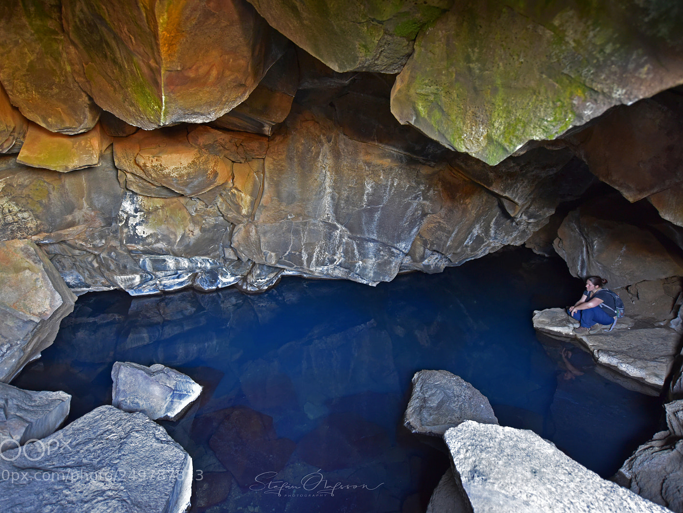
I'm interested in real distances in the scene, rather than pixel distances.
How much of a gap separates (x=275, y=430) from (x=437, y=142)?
162 inches

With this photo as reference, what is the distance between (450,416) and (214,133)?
4.49 m

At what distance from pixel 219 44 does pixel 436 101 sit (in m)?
1.79

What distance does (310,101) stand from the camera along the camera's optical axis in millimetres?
5015

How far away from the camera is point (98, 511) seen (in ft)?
9.72

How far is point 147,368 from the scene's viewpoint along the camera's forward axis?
475 centimetres

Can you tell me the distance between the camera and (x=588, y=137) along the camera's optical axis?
4.12 m

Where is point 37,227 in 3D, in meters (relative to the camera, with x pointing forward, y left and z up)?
(5.22, 4.03, 0.38)

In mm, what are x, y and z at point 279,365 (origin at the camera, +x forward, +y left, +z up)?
(5660, 887, -1549)

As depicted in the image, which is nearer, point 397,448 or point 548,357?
point 397,448

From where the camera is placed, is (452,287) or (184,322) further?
(452,287)

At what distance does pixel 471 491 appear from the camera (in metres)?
3.01

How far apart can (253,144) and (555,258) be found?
23.1 feet

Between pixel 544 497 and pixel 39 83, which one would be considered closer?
pixel 544 497

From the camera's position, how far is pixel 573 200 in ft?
23.8

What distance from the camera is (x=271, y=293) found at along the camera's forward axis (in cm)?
712

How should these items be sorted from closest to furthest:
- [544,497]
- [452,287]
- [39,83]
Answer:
[544,497]
[39,83]
[452,287]

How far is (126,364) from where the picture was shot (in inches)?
185

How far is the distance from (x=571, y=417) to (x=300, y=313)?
4.07 meters

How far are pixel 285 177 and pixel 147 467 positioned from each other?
3.81m

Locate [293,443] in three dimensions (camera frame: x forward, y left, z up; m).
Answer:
(4.34, 0.53, -2.04)

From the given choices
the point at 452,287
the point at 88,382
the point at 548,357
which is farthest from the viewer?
the point at 452,287

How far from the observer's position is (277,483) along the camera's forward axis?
12.7 feet
